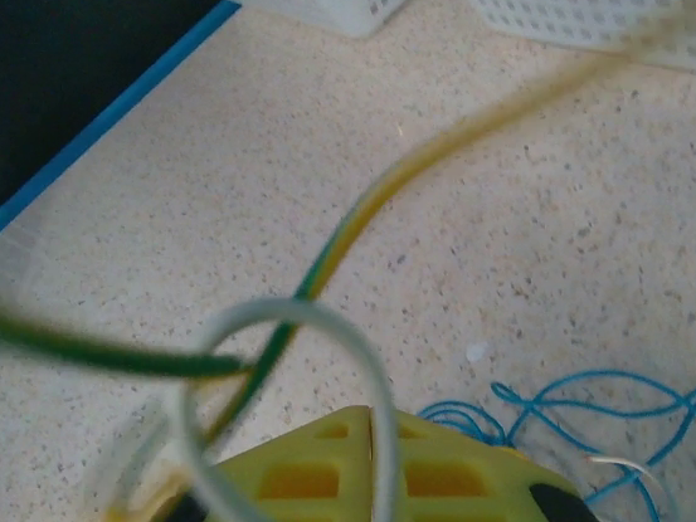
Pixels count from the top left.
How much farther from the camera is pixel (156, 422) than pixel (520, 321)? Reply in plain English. Taking pixel (520, 321) as the reference, pixel (156, 422) is farther away by 63 mm.
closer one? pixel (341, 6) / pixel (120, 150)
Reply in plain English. Of pixel (341, 6) and pixel (120, 150), the camera is closer to pixel (341, 6).
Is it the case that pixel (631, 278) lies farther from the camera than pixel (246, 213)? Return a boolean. false
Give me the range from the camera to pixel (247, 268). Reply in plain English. Measured from the camera, pixel (247, 268) is 298 mm away.
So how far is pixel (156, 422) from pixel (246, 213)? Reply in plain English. Pixel (156, 422) and pixel (246, 213) are 136 mm apart.
